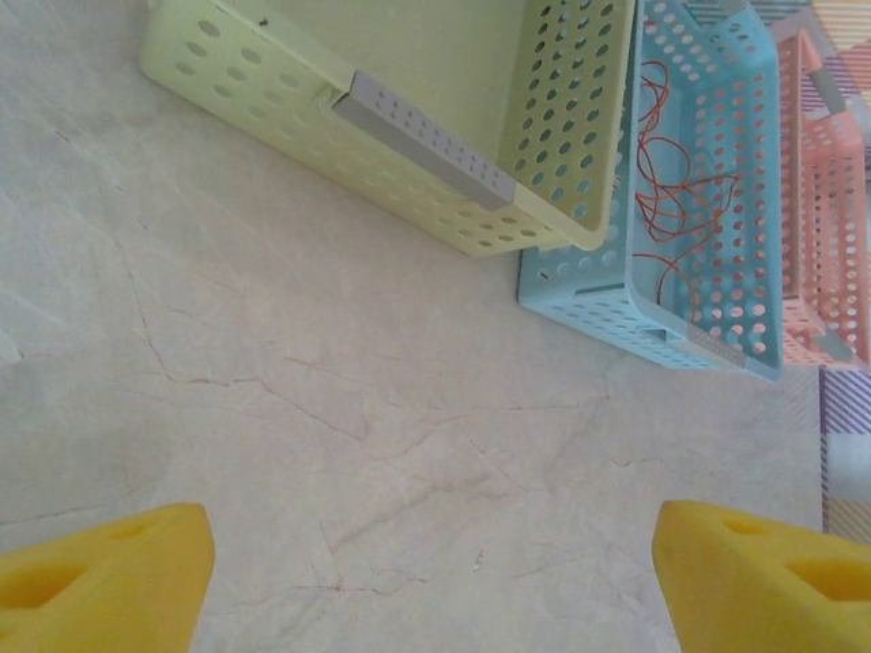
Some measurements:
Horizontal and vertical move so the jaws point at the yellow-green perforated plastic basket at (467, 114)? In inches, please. right by 0.9 / up by 1.9
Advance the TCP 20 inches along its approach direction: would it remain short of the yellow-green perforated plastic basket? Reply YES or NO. NO
